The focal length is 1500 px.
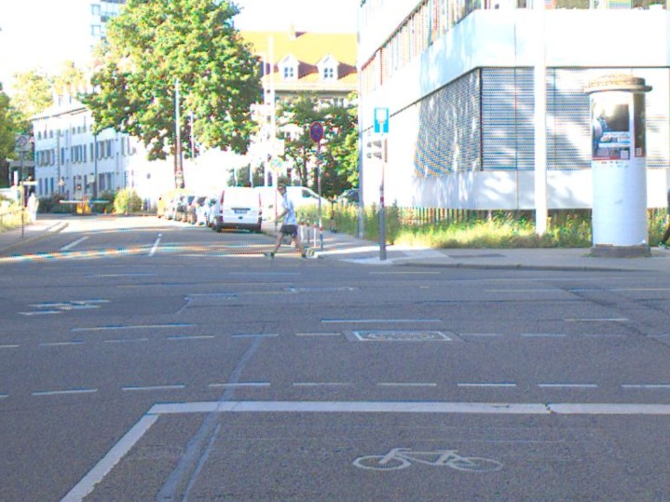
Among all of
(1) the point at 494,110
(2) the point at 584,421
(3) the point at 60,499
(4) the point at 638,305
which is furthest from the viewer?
(1) the point at 494,110

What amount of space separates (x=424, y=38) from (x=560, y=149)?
1601cm

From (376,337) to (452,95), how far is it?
37.9 m

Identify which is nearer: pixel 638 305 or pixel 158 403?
pixel 158 403

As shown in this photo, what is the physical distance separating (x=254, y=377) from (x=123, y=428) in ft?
8.95

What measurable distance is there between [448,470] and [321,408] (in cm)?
261

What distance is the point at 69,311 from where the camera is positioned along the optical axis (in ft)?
69.6

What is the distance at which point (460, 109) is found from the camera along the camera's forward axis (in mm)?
51130

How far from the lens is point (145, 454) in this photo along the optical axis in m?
9.38

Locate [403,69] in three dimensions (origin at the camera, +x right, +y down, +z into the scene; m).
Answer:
(3.25, -8.25, 71.31)

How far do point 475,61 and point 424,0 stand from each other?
47.3 feet

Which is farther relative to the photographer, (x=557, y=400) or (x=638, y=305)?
(x=638, y=305)

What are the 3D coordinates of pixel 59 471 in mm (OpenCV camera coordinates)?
(-1587, 1217, 8896)

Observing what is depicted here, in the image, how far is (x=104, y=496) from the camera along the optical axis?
26.4 feet

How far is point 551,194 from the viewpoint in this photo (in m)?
46.9

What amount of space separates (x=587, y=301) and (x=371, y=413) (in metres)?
10.7

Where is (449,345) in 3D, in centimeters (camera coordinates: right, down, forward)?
(120, 94, 1559)

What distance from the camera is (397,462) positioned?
897 centimetres

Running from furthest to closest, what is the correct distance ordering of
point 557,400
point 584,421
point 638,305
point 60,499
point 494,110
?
point 494,110, point 638,305, point 557,400, point 584,421, point 60,499

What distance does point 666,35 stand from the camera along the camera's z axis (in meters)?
46.9

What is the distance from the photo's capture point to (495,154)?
46880mm

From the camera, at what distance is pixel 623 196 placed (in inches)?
1410
